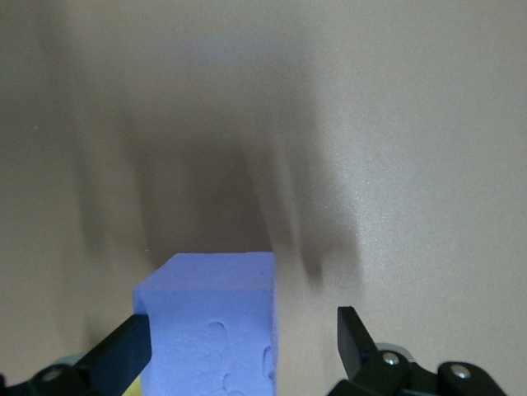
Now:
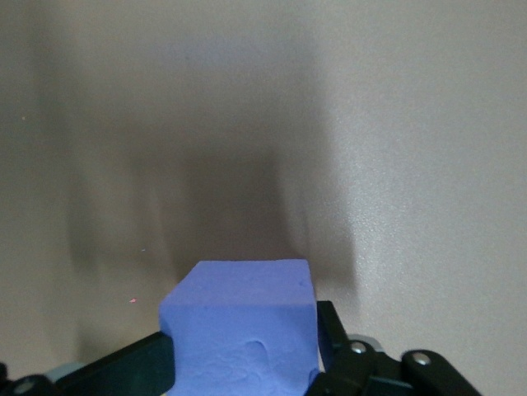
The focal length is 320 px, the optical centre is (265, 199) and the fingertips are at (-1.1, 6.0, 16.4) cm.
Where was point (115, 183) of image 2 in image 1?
[120, 175]
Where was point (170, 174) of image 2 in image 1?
[170, 166]
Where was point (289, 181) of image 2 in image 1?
[284, 176]
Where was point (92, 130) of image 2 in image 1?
[99, 125]
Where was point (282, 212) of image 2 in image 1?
[277, 206]
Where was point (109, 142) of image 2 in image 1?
[115, 136]
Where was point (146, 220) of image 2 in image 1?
[149, 211]
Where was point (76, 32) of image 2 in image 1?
[85, 34]
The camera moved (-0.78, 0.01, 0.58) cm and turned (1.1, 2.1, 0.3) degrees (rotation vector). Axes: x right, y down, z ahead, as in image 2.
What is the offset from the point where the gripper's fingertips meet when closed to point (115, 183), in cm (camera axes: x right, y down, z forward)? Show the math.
Match in image 1: (120, 175)
Lens distortion: small
Without the rotation = (120, 175) rotated by (-1.1, -2.1, -0.3) degrees = (106, 182)
Shift in x = 106 − 115 = -9 px, too small to triangulate
Depth by eye ≈ 17.4 cm
Right of the camera = (x − centre x) × depth ÷ focal length = (115 − 265) × 17.4 ÷ 320 = -8.2 cm
Down from the camera = (y − centre y) × depth ÷ focal length = (183 − 199) × 17.4 ÷ 320 = -0.9 cm
Offset = (right, down, depth) − fingertips = (-8.2, -0.9, 17.4) − (-1.1, 6.0, 16.4) = (-7.1, -6.9, 1.0) cm
Between the fingers? no
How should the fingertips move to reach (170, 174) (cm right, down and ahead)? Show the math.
Match in image 1: (170, 166)
Lens distortion: small, but the shift is too small to rely on once the turn is undone
Depth by eye ≈ 17.1 cm
Right of the camera = (x − centre x) × depth ÷ focal length = (170 − 265) × 17.1 ÷ 320 = -5.1 cm
Down from the camera = (y − centre y) × depth ÷ focal length = (174 − 199) × 17.1 ÷ 320 = -1.3 cm
Offset = (right, down, depth) − fingertips = (-5.1, -1.3, 17.1) − (-1.1, 6.0, 16.4) = (-4.0, -7.3, 0.7) cm
Between the fingers? no
